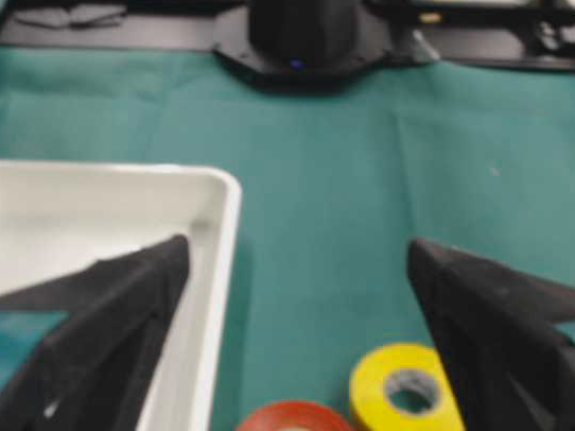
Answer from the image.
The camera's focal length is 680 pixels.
Guess how far point (480, 380) is from the lens. (in centimeters) Tell me briefly.
Its depth is about 13.1 cm.
what depth is point (34, 242) at
(in centimeters) Tell me briefly.
53.0 cm from the camera.
As seen in the photo, which lies farther from the camera: point (298, 170) or point (33, 11)? Tell me briefly.
Point (33, 11).
What's the depth to point (131, 64)? (in centimeters) Tell me briefly.
Roughly 78.4 cm.
what is distance of point (485, 88) to the camera
(in centimeters) Tell me briefly.
Around 75.9 cm.
